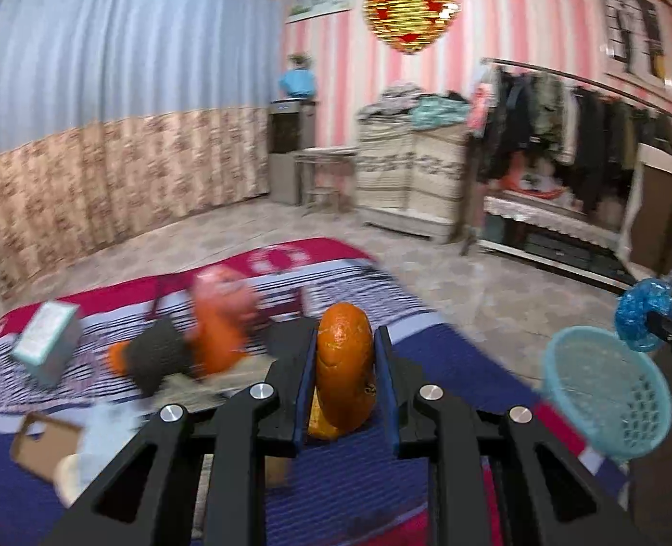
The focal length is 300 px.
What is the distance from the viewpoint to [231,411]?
2.55 inches

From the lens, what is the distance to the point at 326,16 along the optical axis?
2.08 meters

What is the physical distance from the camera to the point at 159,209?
2156 millimetres

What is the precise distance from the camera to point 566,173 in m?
1.49

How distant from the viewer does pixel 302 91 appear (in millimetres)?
2388

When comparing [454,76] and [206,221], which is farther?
[206,221]

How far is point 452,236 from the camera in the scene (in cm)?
209.4

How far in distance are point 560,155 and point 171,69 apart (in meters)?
2.89

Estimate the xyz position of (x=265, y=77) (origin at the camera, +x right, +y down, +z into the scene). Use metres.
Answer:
(-0.722, -1.946, 2.457)

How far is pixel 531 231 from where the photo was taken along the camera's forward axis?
1.66m

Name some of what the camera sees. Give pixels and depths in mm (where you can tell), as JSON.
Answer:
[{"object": "dark ribbed pot", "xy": [157, 356], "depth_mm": 238}, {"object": "teal box", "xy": [46, 342]}, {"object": "striped bedspread", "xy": [98, 372]}, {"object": "brown phone case", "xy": [43, 448]}, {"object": "orange toy", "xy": [215, 327], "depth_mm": 280}, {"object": "orange peel", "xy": [343, 371], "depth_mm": 98}]

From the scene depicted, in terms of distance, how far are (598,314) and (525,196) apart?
100.4 centimetres

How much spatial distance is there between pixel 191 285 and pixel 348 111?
2.55 m

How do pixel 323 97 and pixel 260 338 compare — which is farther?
pixel 323 97

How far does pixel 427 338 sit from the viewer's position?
341 mm

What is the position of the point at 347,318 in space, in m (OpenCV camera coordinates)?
(0.004, 0.016, 0.108)

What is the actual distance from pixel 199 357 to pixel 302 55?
9.990 feet

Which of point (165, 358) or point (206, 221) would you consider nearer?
point (165, 358)
